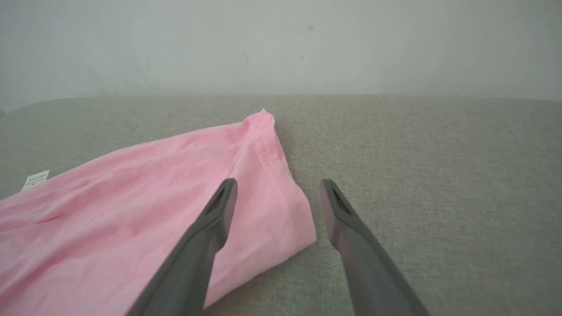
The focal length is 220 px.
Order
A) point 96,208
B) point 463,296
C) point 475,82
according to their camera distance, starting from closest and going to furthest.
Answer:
point 463,296 → point 96,208 → point 475,82

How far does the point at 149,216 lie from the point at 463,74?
0.492 meters

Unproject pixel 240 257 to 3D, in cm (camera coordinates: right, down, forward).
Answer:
(-2.2, 5.9, 12.6)

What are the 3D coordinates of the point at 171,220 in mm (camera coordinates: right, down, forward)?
(-80, 48, 161)

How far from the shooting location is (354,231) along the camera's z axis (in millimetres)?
77

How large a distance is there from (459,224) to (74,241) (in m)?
0.274

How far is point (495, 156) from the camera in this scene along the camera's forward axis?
190mm

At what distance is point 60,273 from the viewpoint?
13.5 cm

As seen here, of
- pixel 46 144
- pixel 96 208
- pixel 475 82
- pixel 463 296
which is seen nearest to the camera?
pixel 463 296

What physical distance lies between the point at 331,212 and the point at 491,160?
19.8cm

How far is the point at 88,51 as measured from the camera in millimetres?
464

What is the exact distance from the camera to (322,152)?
0.696 feet

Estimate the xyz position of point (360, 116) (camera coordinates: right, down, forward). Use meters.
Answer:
(0.094, -0.046, 0.249)

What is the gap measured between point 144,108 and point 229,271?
0.293 m

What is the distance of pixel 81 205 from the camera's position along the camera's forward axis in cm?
17.1

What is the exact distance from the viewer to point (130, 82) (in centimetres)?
51.3

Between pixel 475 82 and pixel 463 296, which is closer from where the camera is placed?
pixel 463 296

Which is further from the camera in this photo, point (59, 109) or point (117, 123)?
point (59, 109)

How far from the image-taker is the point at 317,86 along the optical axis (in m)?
0.429

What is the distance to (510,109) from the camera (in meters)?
0.238

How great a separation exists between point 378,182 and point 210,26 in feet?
1.239

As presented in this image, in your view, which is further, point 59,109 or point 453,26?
point 59,109

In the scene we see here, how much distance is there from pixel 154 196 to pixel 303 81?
0.343 m
